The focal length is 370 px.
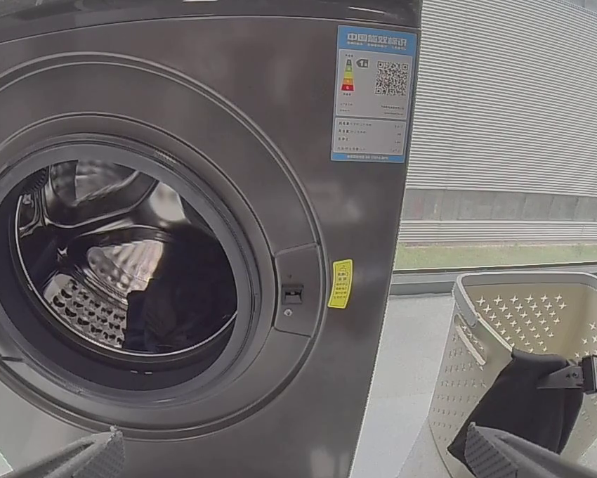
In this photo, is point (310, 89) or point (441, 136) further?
point (441, 136)

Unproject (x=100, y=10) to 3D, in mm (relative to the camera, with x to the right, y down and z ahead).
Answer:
(-153, -181, 235)

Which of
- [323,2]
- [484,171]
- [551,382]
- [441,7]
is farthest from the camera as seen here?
[484,171]

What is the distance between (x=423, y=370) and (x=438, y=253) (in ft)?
1.71

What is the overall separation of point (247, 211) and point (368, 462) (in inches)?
23.69

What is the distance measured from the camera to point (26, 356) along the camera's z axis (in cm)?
36.8

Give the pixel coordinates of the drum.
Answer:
[132,278]

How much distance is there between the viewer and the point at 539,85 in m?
1.08

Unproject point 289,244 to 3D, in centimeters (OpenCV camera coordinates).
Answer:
(-0.8, 0.5, 34.3)

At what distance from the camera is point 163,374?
441 millimetres

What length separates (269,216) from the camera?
0.33m

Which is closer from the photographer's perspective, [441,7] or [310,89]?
[310,89]

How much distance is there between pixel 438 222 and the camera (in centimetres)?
124.2

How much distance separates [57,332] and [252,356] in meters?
0.27

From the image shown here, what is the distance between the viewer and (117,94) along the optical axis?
0.27 metres

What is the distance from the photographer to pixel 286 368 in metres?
0.40

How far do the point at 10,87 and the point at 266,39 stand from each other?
229 mm

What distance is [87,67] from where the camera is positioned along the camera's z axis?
257 millimetres
